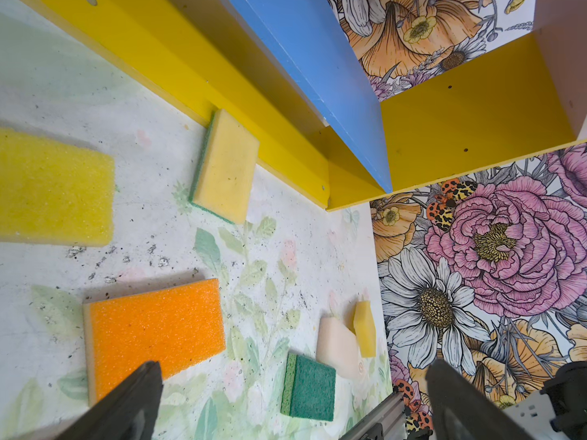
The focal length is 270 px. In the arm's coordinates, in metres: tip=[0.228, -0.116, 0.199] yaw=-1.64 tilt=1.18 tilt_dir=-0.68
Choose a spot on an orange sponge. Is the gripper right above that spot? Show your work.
Orange sponge: at (164, 326)
Going straight down, the gripper lands at: (74, 363)
Error right in the picture ≈ 0.051 m
Error up in the picture ≈ 0.025 m
Picture right, in the arm's axes = (cos(yaw), sin(yaw)) = (cos(-1.64), sin(-1.64)) = (-0.069, -0.998)
Picture up, in the arm's axes = (-sin(yaw), cos(yaw)) = (0.998, -0.069)
Move = error right · picture right + error up · picture up = 0.051 · (-0.069, -0.998) + 0.025 · (0.998, -0.069) = (0.021, -0.053) m
New position = tip + move = (0.228, -0.116) + (0.021, -0.053) = (0.249, -0.169) m
Distance to move = √(0.021² + (-0.053)²) = 0.057 m
Lined up (within 0.02 m)? 0.057 ≥ 0.02, so no
